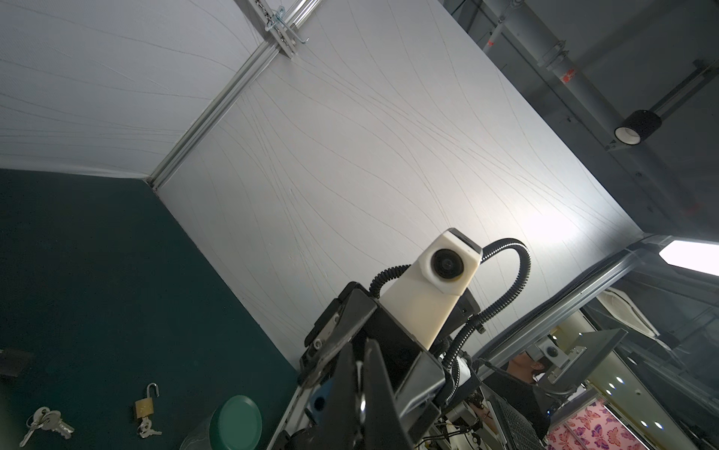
What's the distance from my viewpoint to the surface at (623, 119)? 188.3 centimeters
What's the distance from my viewpoint to the surface at (221, 361)? 56.8 centimeters
What's the distance from my viewpoint to the surface at (611, 215)? 63.8 centimeters
